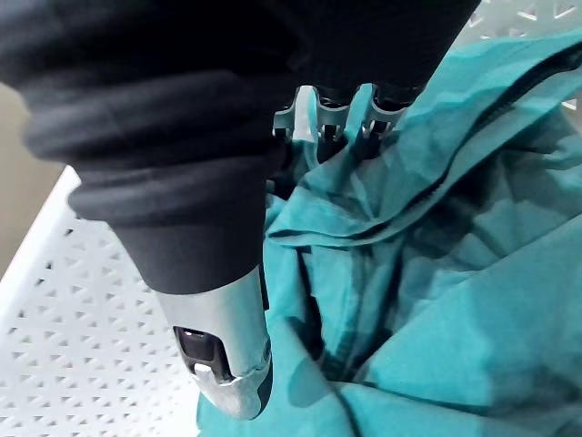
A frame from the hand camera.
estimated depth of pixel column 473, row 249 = 13.3 centimeters
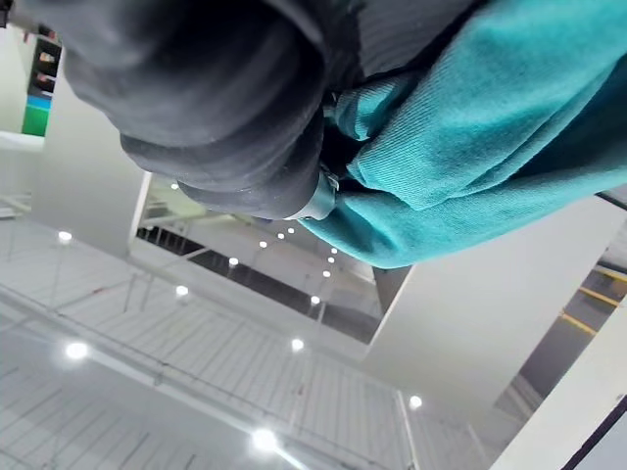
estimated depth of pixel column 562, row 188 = 8.0 centimeters
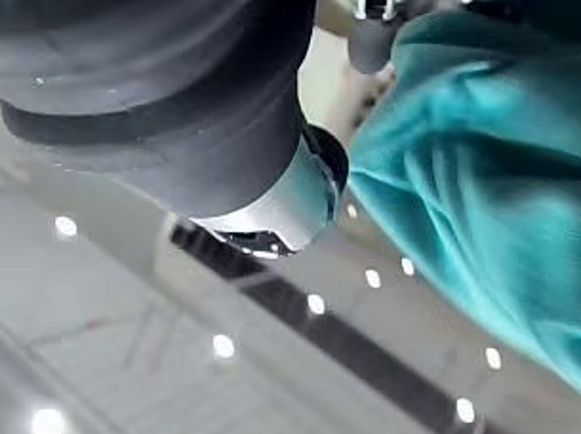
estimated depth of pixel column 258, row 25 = 6.1 centimeters
